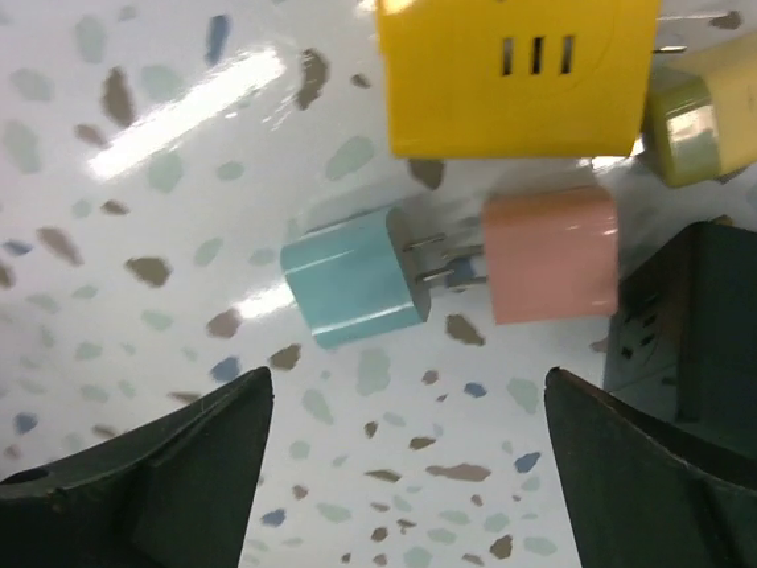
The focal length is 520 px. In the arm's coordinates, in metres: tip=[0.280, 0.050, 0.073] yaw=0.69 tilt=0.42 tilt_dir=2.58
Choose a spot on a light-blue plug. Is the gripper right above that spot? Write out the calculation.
Light-blue plug: pixel (353, 276)
Where the gripper would land: (426, 310)
Error right in the picture ≈ -0.025 m
Error up in the picture ≈ 0.015 m
Picture right, in the arm's axes = (cos(yaw), sin(yaw)) = (cos(0.69), sin(0.69)) = (0.771, 0.637)
Picture up, in the arm's axes = (-sin(yaw), cos(yaw)) = (-0.637, 0.771)
Move = error right × picture right + error up × picture up = -0.025 × (0.771, 0.637) + 0.015 × (-0.637, 0.771) = (-0.029, -0.004) m
New position = tip + move = (0.280, 0.050) + (-0.029, -0.004) = (0.251, 0.046) m
Distance to move = √((-0.029)² + (-0.004)²) = 0.029 m
Lined up (within 0.02 m)? 0.029 ≥ 0.02, so no
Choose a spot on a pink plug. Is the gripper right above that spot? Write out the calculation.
Pink plug: pixel (550, 252)
Where the gripper would land: (426, 310)
Error right in the picture ≈ 0.040 m
Error up in the picture ≈ 0.027 m
Picture right, in the arm's axes = (cos(yaw), sin(yaw)) = (cos(0.69), sin(0.69)) = (0.771, 0.637)
Picture up, in the arm's axes = (-sin(yaw), cos(yaw)) = (-0.637, 0.771)
Move = error right × picture right + error up × picture up = 0.040 × (0.771, 0.637) + 0.027 × (-0.637, 0.771) = (0.014, 0.046) m
New position = tip + move = (0.280, 0.050) + (0.014, 0.046) = (0.294, 0.096) m
Distance to move = √(0.014² + 0.046²) = 0.048 m
Lined up (within 0.02 m)? 0.048 ≥ 0.02, so no
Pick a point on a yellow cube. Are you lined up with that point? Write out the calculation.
Yellow cube: pixel (518, 68)
Where the gripper would land: (426, 310)
Error right in the picture ≈ 0.024 m
Error up in the picture ≈ 0.081 m
Picture right, in the arm's axes = (cos(yaw), sin(yaw)) = (cos(0.69), sin(0.69)) = (0.771, 0.637)
Picture up, in the arm's axes = (-sin(yaw), cos(yaw)) = (-0.637, 0.771)
Move = error right × picture right + error up × picture up = 0.024 × (0.771, 0.637) + 0.081 × (-0.637, 0.771) = (-0.033, 0.078) m
New position = tip + move = (0.280, 0.050) + (-0.033, 0.078) = (0.247, 0.128) m
Distance to move = √((-0.033)² + 0.078²) = 0.085 m
Lined up (within 0.02 m)? 0.085 ≥ 0.02, so no
